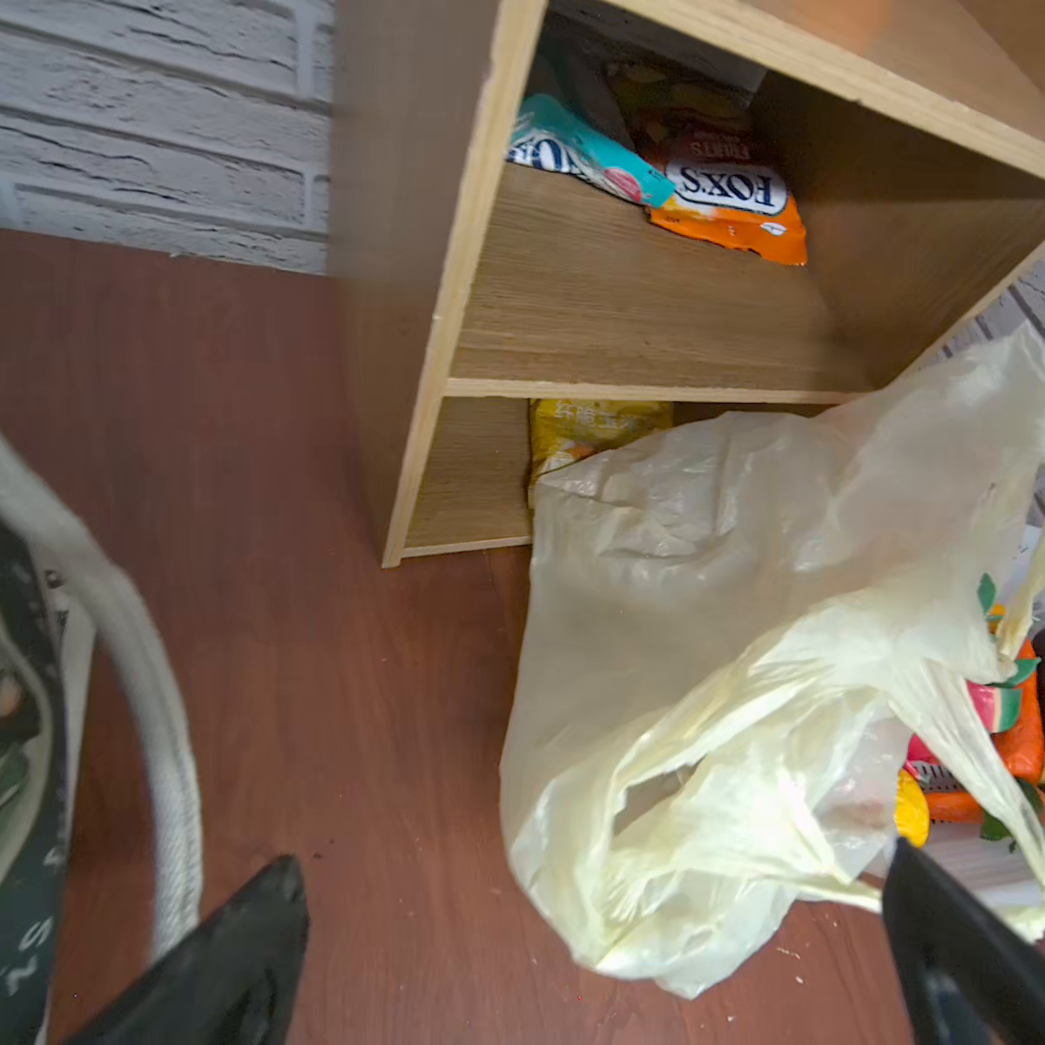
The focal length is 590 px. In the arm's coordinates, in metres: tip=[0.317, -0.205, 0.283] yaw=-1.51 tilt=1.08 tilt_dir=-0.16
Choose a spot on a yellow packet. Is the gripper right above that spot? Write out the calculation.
Yellow packet: at (593, 424)
Going straight down, the gripper lands at: (394, 930)
Gap right in the picture ≈ 0.094 m
Gap up in the picture ≈ 0.329 m
Picture right, in the arm's axes = (cos(yaw), sin(yaw)) = (cos(-1.51), sin(-1.51)) = (0.061, -0.998)
Picture up, in the arm's axes = (-sin(yaw), cos(yaw)) = (0.998, 0.061)
Move = gap right × picture right + gap up × picture up = 0.094 × (0.061, -0.998) + 0.329 × (0.998, 0.061) = (0.334, -0.074) m
New position = tip + move = (0.317, -0.205) + (0.334, -0.074) = (0.651, -0.279) m
Length of the move = √(0.334² + (-0.074)²) = 0.342 m
Lined up (within 0.02 m)? 0.342 ≥ 0.02, so no
